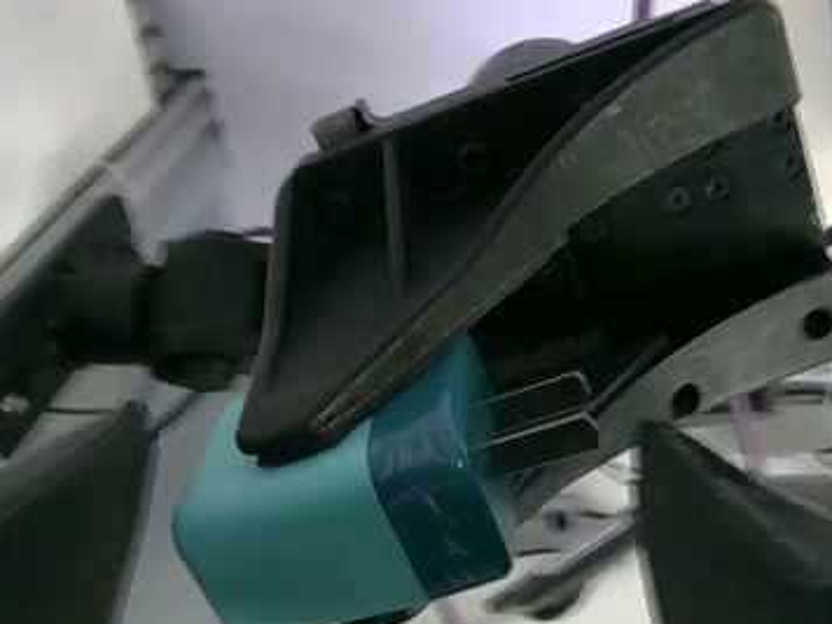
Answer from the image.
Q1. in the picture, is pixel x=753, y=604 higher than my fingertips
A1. no

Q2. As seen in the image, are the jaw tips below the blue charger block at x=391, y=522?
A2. no

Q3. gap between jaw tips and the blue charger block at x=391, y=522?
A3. about 1.1 inches

